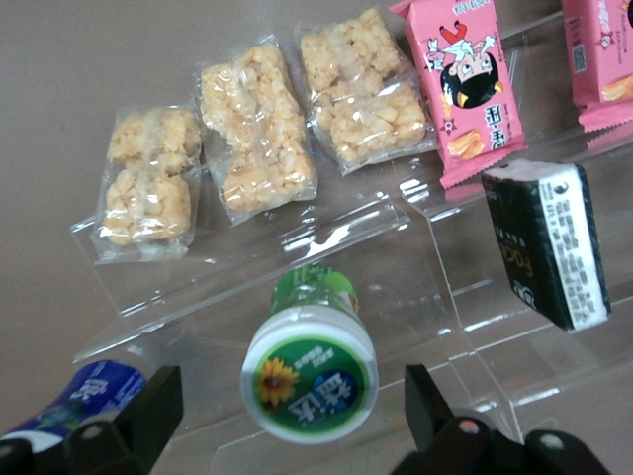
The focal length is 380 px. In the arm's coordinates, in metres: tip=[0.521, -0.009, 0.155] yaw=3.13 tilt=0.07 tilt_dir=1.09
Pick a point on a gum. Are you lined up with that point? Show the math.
Gum: at (309, 361)
Where the gripper would land: (297, 369)
Gap right in the image ≈ 0.005 m
Gap up in the image ≈ 0.007 m
Image right, in the arm's axes = (cos(yaw), sin(yaw)) = (cos(3.13), sin(3.13)) = (-1.000, 0.012)
Image up, in the arm's axes = (-sin(yaw), cos(yaw)) = (-0.012, -1.000)
Move = gap right × image right + gap up × image up = 0.005 × (-1.000, 0.012) + 0.007 × (-0.012, -1.000) = (-0.005, -0.007) m
Goal = tip + move = (0.521, -0.009) + (-0.005, -0.007) = (0.516, -0.016) m
Length of the move = √((-0.005)² + (-0.007)²) = 0.009 m
Lined up (within 0.02 m)? 0.009 < 0.02, so yes
